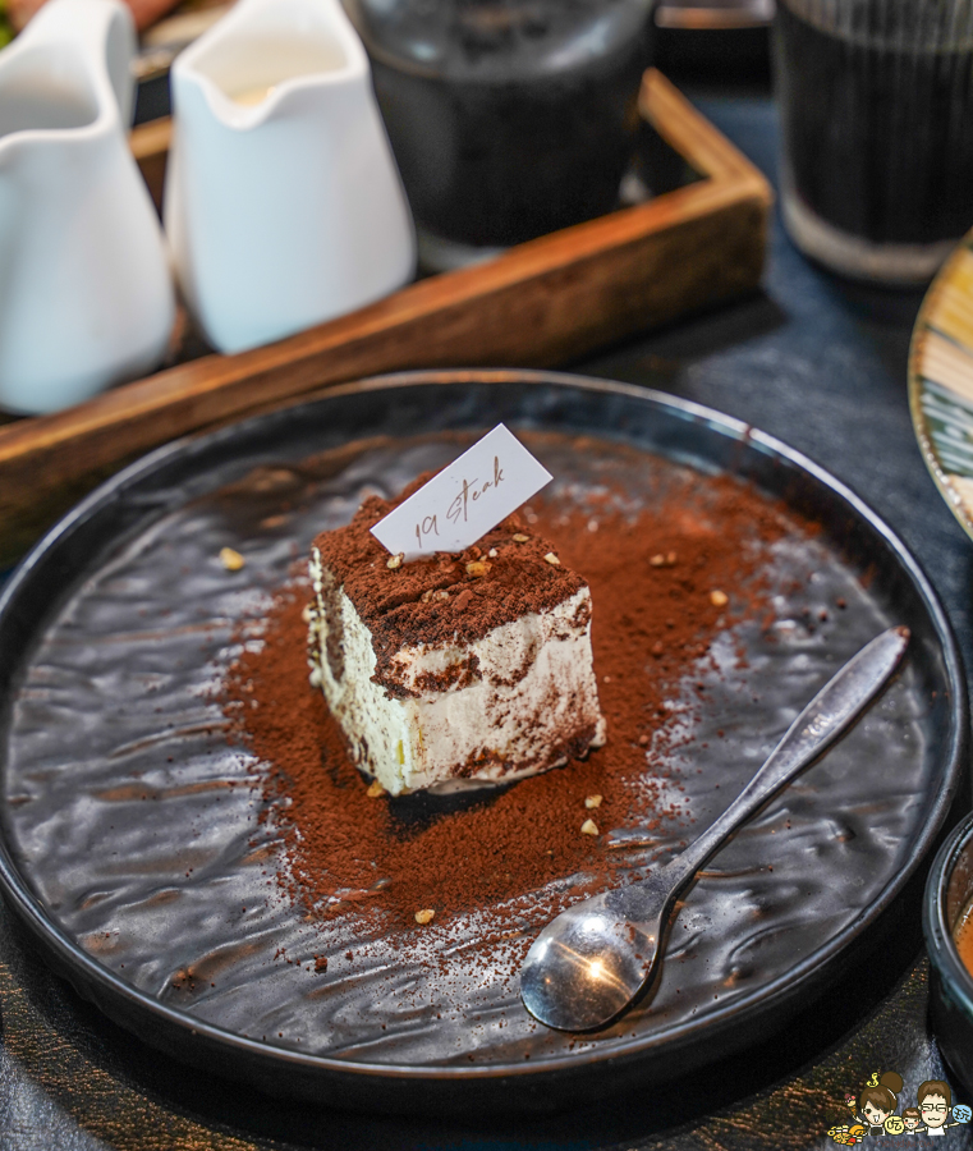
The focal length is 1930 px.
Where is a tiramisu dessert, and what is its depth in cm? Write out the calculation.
Pixel: (451, 655)
Edges: (313, 599), (602, 716)
Apparent size = sqrt((602 - 313)^2 + (716 - 599)^2) = 312 px
Real size: about 6.8 cm
Distance from the camera = focal length * real size / apparent size = 1930 * 6.8 / 312 = 42.1 cm
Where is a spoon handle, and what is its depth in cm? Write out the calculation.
Pixel: (801, 744)
Edges: (673, 895), (908, 629)
Apparent size = sqrt((908 - 673)^2 + (895 - 629)^2) = 355 px
Real size: about 7.8 cm
Distance from the camera = focal length * real size / apparent size = 1930 * 7.8 / 355 = 42.4 cm
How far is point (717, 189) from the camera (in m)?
0.543
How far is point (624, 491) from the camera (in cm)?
49.4
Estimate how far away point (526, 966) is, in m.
0.387
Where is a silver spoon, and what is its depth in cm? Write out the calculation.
Pixel: (639, 912)
Edges: (536, 1016), (908, 632)
Apparent size = sqrt((908 - 536)^2 + (1016 - 632)^2) = 535 px
Real size: about 10.8 cm
Distance from the camera = focal length * real size / apparent size = 1930 * 10.8 / 535 = 39.0 cm
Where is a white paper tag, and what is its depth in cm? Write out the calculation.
Pixel: (464, 498)
Edges: (388, 548), (532, 455)
Apparent size = sqrt((532 - 388)^2 + (548 - 455)^2) = 171 px
Real size: about 3.7 cm
Distance from the camera = focal length * real size / apparent size = 1930 * 3.7 / 171 = 41.8 cm
